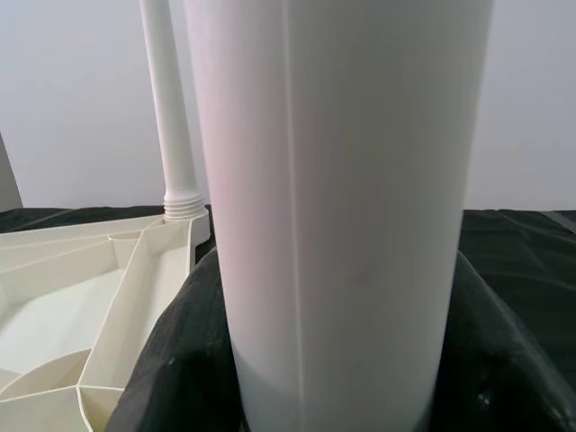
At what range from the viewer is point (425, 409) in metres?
0.060

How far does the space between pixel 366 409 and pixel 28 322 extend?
333mm

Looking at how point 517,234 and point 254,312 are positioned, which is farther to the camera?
point 517,234

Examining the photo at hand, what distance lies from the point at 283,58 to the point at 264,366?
46mm

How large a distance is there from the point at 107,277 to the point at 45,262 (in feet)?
0.187

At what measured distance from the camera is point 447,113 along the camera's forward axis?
0.051m

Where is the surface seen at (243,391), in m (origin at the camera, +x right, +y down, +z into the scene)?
(-0.008, 0.032, 0.063)

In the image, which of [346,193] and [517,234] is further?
[517,234]

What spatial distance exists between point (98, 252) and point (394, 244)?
39.3 centimetres

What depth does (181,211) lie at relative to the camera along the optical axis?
0.440 meters

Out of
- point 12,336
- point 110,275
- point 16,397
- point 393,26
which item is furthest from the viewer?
point 110,275

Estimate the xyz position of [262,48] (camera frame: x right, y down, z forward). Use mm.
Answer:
(-4, -21, 47)

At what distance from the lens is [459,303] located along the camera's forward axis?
62 millimetres

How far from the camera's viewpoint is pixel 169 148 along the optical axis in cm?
43.5

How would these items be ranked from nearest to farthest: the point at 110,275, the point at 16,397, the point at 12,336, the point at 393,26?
1. the point at 393,26
2. the point at 16,397
3. the point at 12,336
4. the point at 110,275

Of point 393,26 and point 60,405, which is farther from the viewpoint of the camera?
point 60,405

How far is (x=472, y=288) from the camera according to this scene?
0.064 metres

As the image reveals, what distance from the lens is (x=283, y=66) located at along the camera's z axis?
1.86 inches

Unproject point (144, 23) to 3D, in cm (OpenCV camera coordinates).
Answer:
(-16.5, -21.1, 41.1)

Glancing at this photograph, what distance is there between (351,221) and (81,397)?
171 millimetres

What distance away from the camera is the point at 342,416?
5.7cm

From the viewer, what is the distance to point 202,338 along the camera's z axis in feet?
0.185

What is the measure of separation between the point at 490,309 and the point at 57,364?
21.7 cm
